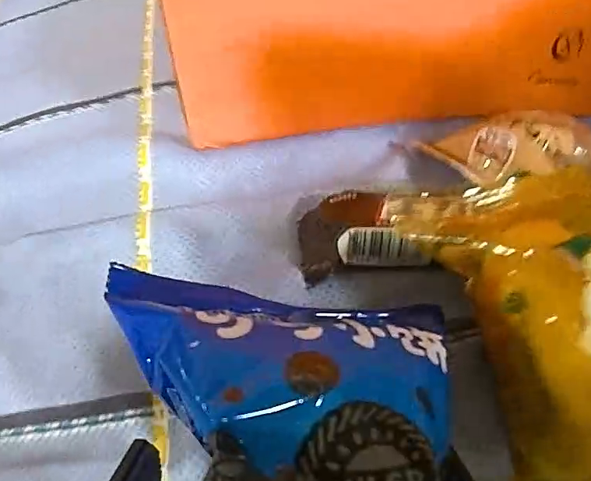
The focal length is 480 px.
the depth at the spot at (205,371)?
3.7 inches
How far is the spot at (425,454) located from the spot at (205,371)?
1.9 inches
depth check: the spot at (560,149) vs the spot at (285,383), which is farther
The spot at (560,149)
